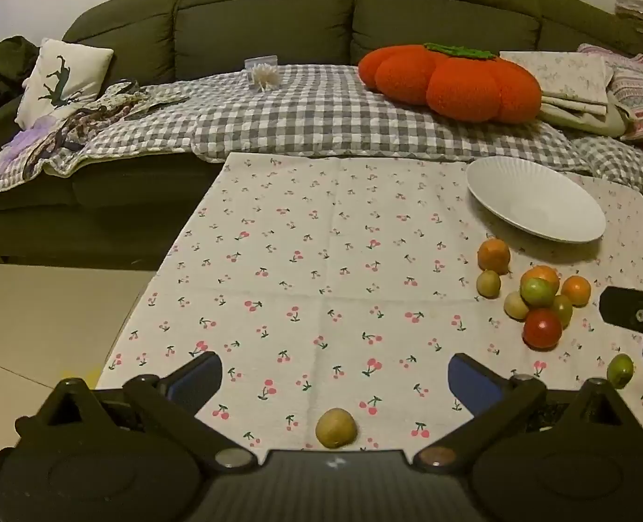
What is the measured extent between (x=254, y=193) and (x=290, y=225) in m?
0.099

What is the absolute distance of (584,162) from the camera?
488 millimetres

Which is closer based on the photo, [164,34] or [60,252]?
[60,252]

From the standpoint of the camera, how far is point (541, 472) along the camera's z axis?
4.6cm

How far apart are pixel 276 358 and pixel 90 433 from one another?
0.229 m

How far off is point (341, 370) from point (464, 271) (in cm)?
17.3

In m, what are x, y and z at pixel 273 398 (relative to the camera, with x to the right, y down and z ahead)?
(-0.038, 0.106, 0.253)

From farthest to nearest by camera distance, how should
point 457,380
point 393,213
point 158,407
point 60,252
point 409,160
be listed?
point 60,252 → point 409,160 → point 393,213 → point 457,380 → point 158,407

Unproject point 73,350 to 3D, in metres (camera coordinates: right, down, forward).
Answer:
(-0.605, 0.208, 0.665)

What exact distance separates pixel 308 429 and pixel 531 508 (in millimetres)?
216

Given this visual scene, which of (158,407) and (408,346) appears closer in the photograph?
(158,407)

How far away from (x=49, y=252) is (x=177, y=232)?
20.54 inches

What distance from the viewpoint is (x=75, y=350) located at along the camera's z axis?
665mm

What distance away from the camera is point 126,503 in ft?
0.133

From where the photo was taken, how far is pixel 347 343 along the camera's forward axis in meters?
0.291

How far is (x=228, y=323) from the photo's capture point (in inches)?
12.24

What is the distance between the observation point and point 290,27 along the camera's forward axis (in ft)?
2.840

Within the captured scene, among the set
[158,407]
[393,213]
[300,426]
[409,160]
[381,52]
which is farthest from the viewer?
[381,52]

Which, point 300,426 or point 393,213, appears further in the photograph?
point 393,213

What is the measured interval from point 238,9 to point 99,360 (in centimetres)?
106.0

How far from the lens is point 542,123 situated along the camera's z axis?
616mm

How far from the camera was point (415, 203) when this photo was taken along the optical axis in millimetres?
441

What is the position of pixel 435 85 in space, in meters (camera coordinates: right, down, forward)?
(0.180, -0.287, 0.489)
